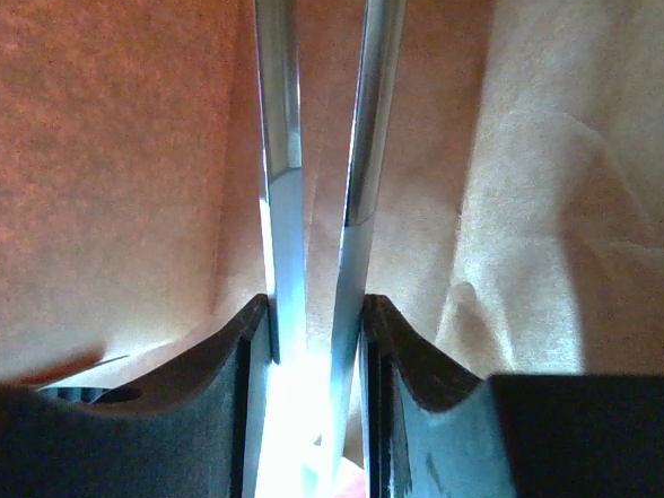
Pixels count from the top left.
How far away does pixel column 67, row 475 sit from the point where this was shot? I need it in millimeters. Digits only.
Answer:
40
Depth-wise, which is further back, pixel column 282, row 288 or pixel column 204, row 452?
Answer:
pixel column 282, row 288
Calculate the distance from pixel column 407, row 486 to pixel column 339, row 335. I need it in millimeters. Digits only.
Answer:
69
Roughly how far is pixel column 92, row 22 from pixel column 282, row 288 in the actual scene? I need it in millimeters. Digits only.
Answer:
140
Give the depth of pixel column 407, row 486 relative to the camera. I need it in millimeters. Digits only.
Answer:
67
